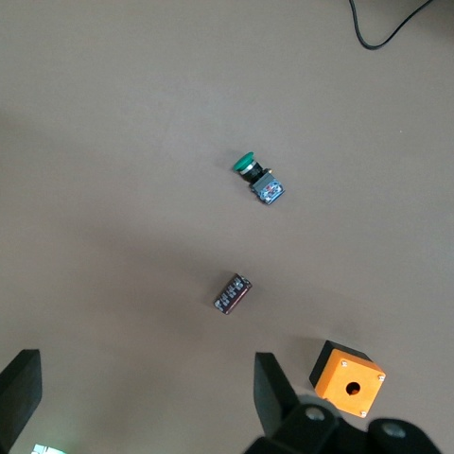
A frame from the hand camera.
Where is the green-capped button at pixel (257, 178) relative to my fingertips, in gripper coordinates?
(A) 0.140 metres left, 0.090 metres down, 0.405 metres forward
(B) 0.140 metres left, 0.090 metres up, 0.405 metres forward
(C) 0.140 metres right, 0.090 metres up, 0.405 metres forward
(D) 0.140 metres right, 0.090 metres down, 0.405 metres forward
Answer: C
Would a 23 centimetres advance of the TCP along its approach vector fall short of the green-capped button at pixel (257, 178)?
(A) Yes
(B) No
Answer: A
